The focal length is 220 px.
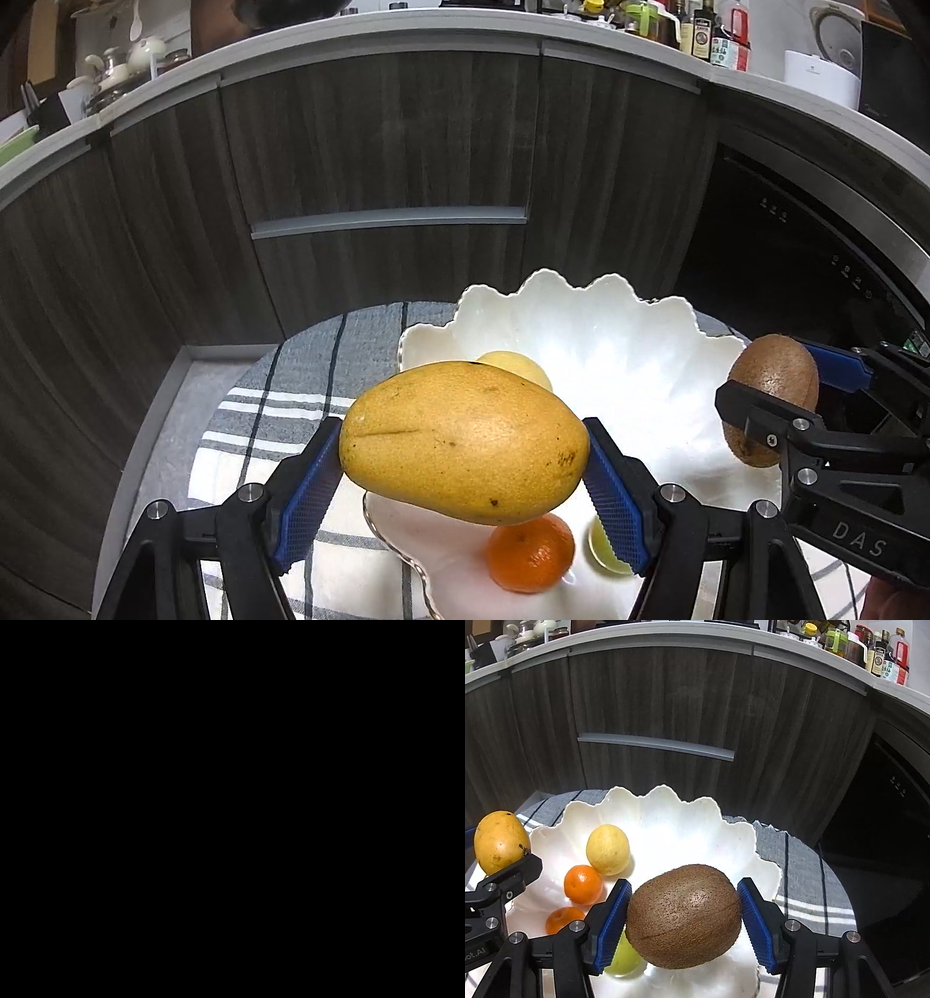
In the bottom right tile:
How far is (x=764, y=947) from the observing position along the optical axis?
0.066 m

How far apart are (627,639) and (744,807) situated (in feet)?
2.262

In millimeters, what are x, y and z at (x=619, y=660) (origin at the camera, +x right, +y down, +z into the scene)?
(-224, -454, 530)

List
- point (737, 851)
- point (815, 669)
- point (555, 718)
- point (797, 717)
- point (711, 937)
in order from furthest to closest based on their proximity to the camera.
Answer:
point (555, 718) > point (797, 717) > point (815, 669) > point (737, 851) > point (711, 937)

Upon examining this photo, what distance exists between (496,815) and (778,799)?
762 millimetres

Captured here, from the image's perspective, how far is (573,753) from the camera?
0.774m

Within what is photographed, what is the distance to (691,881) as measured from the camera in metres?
0.095

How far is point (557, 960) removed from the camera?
0.152 ft

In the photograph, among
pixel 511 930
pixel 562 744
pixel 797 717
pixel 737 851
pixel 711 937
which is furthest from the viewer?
pixel 562 744

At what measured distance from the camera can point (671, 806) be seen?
28.4cm

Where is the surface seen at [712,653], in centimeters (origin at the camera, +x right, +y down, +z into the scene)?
(4.8, -42.1, 48.9)

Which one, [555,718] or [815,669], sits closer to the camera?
[815,669]

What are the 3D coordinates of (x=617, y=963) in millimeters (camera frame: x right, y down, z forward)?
(-64, 127, 141)

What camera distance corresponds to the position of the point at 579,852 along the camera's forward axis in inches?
9.75

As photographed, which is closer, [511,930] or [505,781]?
[511,930]

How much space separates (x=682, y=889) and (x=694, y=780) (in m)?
0.680

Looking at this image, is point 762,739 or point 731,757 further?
point 731,757

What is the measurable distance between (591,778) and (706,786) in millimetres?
483

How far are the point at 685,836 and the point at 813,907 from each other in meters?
0.198

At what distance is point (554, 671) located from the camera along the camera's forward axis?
55.0 centimetres

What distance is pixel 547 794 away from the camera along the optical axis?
96.0 cm

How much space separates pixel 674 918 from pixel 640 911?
16 millimetres

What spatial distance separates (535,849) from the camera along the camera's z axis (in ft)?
0.663
